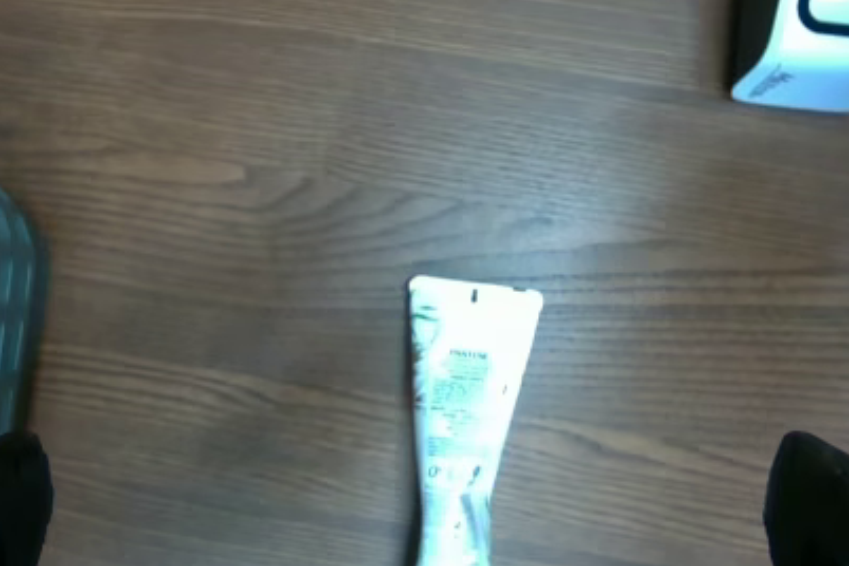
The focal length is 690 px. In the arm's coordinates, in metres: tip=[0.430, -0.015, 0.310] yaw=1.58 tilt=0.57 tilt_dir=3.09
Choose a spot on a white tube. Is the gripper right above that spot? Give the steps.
White tube: at (472, 319)
Where the gripper would land: (377, 343)
Offset right in the picture ≈ 0.054 m
Offset up in the picture ≈ 0.015 m
Picture right, in the arm's axes = (cos(yaw), sin(yaw)) = (cos(1.58), sin(1.58)) = (-0.009, 1.000)
Picture up, in the arm's axes = (-sin(yaw), cos(yaw)) = (-1.000, -0.009)
Move = offset right * picture right + offset up * picture up = 0.054 * (-0.009, 1.000) + 0.015 * (-1.000, -0.009) = (-0.015, 0.054) m
Target = tip + move = (0.430, -0.015) + (-0.015, 0.054) = (0.415, 0.039) m
Length of the move = sqrt((-0.015)^2 + 0.054^2) = 0.056 m
Lined up (within 0.02 m)? 0.056 >= 0.02, so no
